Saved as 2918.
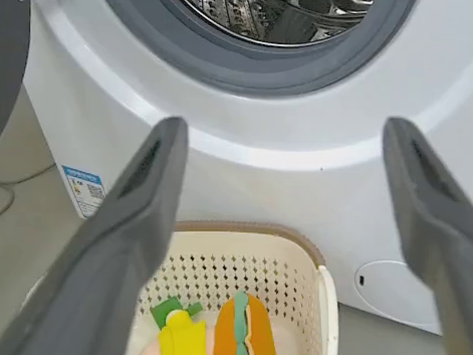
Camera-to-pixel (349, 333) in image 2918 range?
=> 25.3 inches
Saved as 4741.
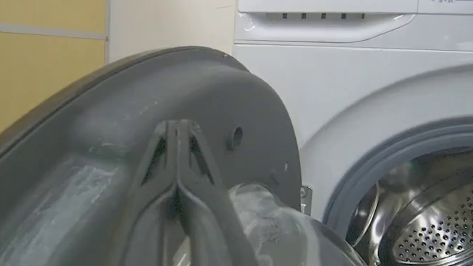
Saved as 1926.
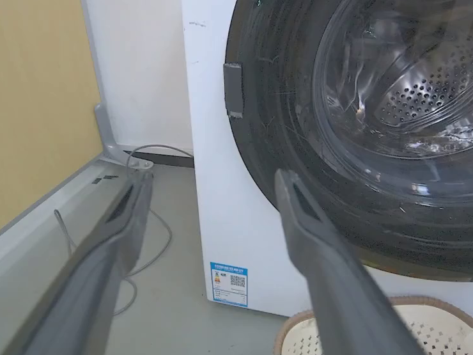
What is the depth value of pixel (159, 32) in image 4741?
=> 37.5 inches
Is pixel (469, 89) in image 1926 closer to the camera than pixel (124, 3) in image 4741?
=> yes
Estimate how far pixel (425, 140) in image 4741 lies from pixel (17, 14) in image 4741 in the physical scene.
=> 30.3 inches
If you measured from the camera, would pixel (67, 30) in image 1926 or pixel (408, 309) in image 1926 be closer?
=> pixel (408, 309) in image 1926
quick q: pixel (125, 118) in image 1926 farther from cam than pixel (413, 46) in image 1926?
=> yes
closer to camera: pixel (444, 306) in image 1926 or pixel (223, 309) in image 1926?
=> pixel (444, 306) in image 1926
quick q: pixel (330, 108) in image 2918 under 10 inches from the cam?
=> no
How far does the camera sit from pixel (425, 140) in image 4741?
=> 17.3 inches
